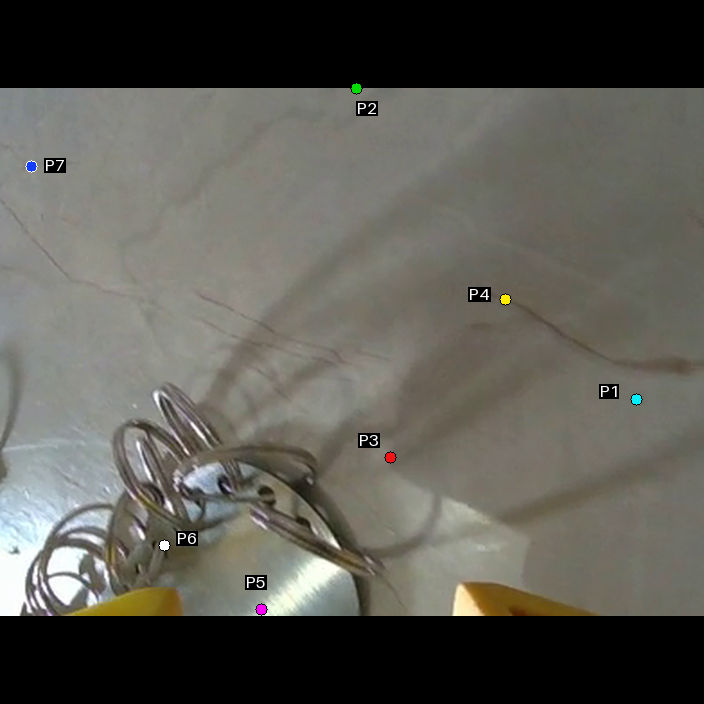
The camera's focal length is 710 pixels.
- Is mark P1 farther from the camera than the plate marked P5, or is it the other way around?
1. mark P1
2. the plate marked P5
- 2. the plate marked P5
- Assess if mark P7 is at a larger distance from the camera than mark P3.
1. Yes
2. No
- 1. Yes
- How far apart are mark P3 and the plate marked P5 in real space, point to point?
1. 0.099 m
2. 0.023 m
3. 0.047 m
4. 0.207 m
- 3. 0.047 m
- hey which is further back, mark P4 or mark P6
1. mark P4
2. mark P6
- 2. mark P6
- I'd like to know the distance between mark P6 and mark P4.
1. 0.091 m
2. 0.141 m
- 1. 0.091 m
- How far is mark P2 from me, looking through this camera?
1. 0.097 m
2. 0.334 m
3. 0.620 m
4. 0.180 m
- 1. 0.097 m
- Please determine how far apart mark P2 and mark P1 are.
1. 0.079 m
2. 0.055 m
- 2. 0.055 m
